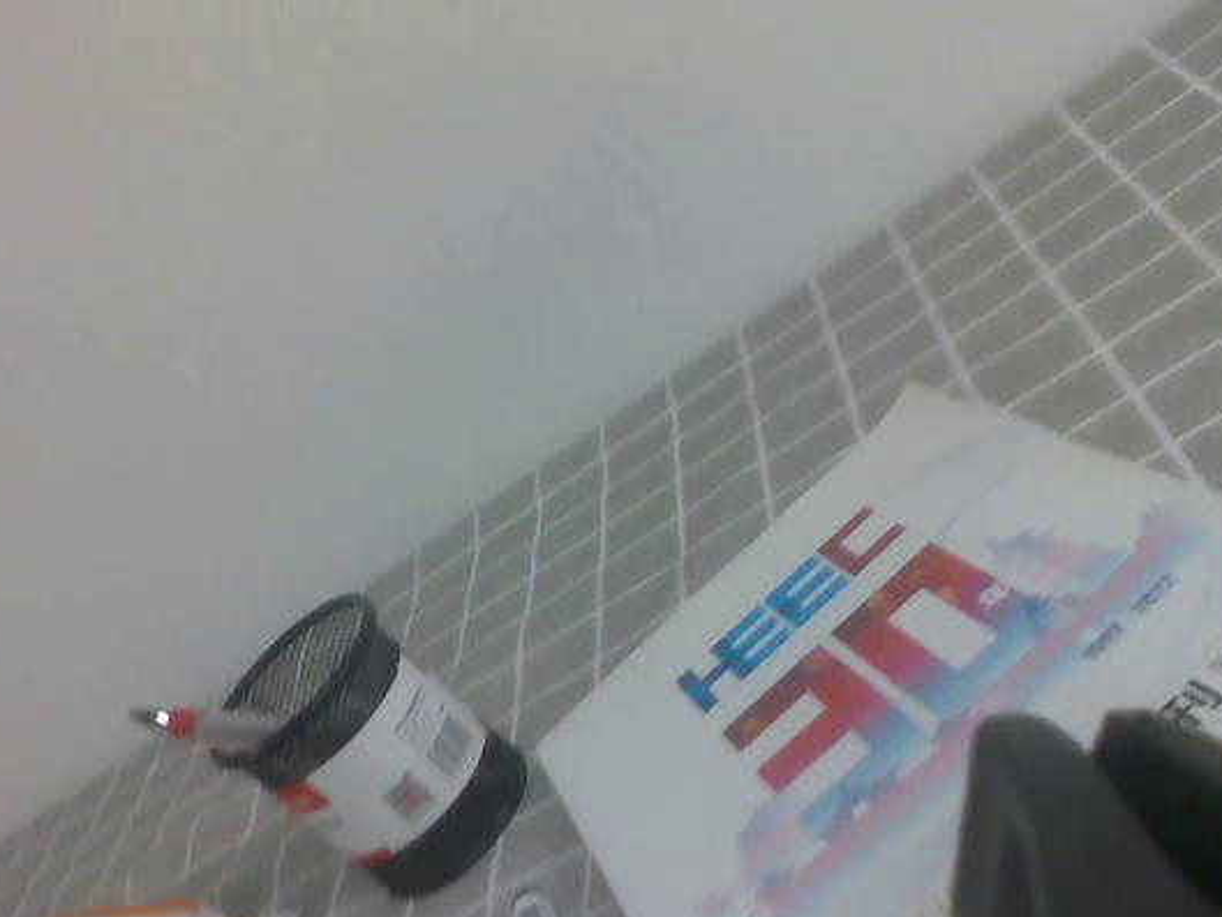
Planning a pinch grasp on the pen holder near (373, 749): how wide is it, in millimeters? Digits only. Answer: 73
Between the pen holder near (373, 749) and the HEEC booklet near (855, 765), how far is it, in millimeters? Digits only. Answer: 204
Distance of the pen holder near (373, 749) from the lens, in millimeters? Digits only. Answer: 541
